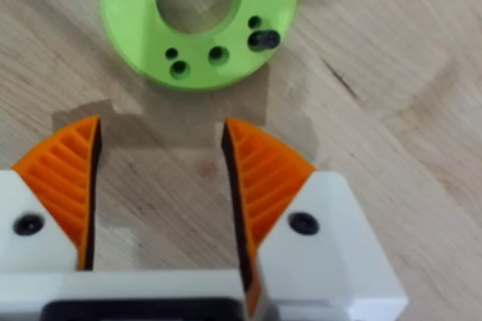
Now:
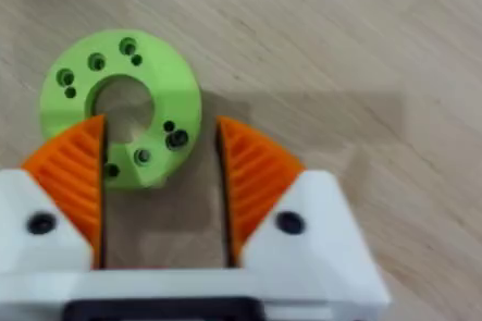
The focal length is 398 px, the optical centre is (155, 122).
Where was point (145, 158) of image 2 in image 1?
[220, 56]
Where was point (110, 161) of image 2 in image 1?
[180, 58]
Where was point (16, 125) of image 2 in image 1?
[62, 0]
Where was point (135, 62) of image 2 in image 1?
out of view
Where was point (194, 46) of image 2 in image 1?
out of view
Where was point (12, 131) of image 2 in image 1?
[57, 6]
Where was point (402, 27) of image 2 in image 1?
out of view
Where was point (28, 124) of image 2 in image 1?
[77, 0]
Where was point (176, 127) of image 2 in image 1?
[263, 25]
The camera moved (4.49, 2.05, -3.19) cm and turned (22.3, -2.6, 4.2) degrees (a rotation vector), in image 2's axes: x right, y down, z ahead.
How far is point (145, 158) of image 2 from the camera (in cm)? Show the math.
Match in image 1: (220, 56)
Lens distortion: small
Without the rotation = (220, 56) rotated by (-22.3, 2.6, -4.2) degrees = (240, 208)
Shift in x = 240 − 145 = 95 px
Pixels from centre = 240 − 155 = 85 px
Depth = (focal length × move right − pixels from centre × move ahead) ÷ shift = (398 × 4.49 − 85 × (-3.19)) ÷ 95 = (1787.02 − (-271.15)) ÷ 95 = 2058.17 ÷ 95 = 21.7 cm
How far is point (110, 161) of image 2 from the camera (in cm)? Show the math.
Match in image 1: (180, 58)
Lens distortion: small
Without the rotation = (180, 58) rotated by (-22.3, 2.6, -4.2) degrees = (200, 213)
Shift in x = 200 − 110 = 90 px
Pixels from centre = 200 − 155 = 45 px
Depth = (focal length × move right − pixels from centre × move ahead) ÷ shift = (398 × 4.49 − 45 × (-3.19)) ÷ 90 = (1787.02 − (-143.55)) ÷ 90 = 1930.57 ÷ 90 = 21.5 cm
